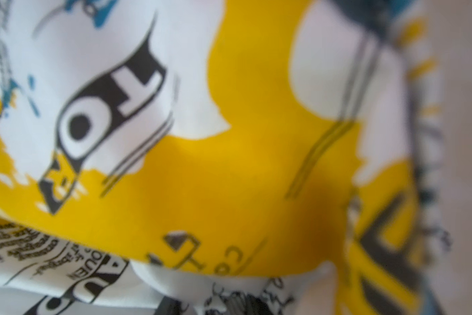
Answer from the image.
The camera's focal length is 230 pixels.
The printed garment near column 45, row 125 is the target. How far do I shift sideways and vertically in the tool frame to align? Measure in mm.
Left: 51 mm and up: 68 mm.

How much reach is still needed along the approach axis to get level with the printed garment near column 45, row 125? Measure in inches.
0.3 in.

